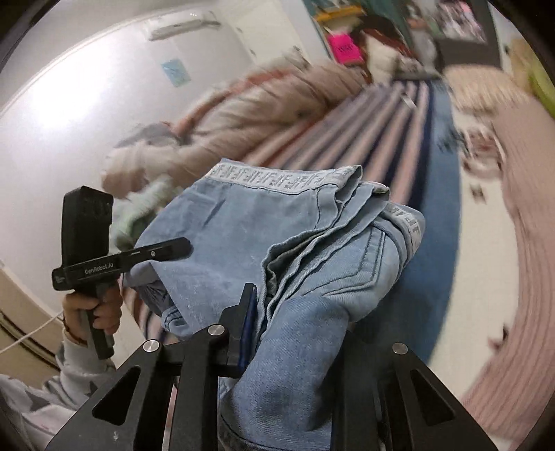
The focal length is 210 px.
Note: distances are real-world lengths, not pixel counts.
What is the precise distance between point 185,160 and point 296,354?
0.708 metres

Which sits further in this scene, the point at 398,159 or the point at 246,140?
the point at 246,140

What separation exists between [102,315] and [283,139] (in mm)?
726

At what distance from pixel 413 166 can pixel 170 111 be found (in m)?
2.674

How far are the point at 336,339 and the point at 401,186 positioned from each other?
0.344 m

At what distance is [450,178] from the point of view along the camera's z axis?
272 mm

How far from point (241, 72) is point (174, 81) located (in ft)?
3.860

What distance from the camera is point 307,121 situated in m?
0.756

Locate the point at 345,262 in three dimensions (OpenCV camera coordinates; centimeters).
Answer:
(3.4, 1.2, 9.7)

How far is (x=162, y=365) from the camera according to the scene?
62 millimetres

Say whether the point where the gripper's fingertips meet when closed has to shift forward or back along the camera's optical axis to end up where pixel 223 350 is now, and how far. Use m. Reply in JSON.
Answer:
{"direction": "back", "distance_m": 0.054}

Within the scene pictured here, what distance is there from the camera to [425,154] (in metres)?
0.345

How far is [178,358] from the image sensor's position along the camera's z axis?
66mm

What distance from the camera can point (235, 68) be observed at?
251.2 centimetres

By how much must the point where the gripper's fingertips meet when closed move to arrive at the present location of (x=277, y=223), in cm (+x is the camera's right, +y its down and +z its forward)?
(0.2, -4.5, 2.0)

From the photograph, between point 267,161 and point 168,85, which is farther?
point 168,85

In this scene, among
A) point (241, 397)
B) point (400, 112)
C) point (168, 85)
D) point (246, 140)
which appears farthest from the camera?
point (168, 85)

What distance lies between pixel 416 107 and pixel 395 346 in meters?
0.806

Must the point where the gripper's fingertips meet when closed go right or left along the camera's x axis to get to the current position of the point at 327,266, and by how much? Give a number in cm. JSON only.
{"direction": "right", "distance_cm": 2.5}

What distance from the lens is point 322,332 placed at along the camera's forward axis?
0.071 m

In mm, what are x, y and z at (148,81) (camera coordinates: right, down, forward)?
(-1478, -1840, 1723)

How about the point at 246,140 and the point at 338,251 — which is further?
the point at 246,140

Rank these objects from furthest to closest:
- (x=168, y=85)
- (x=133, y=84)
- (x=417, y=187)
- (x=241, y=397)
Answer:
(x=168, y=85) > (x=133, y=84) > (x=417, y=187) > (x=241, y=397)

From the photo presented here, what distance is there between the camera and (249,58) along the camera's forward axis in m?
2.625

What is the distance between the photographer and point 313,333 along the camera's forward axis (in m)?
0.071

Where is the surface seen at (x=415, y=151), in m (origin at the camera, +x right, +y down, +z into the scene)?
(0.315, -0.186, 0.366)

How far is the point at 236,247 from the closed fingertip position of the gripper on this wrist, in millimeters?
51
